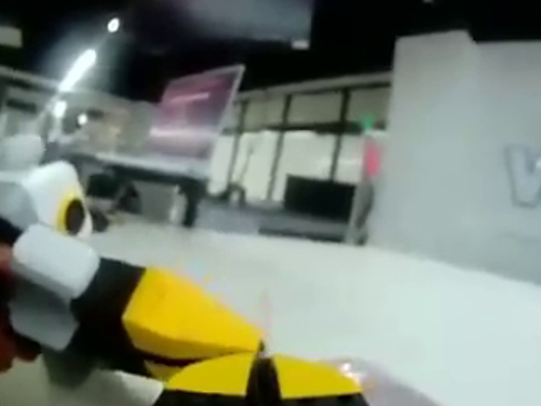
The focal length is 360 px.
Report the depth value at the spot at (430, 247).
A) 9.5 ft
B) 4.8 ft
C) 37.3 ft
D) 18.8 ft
A

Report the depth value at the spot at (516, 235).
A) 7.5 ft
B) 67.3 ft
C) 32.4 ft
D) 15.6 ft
A

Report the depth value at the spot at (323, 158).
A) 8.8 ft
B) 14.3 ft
B

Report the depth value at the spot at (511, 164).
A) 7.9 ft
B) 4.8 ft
A

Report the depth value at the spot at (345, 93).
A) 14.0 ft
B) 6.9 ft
A

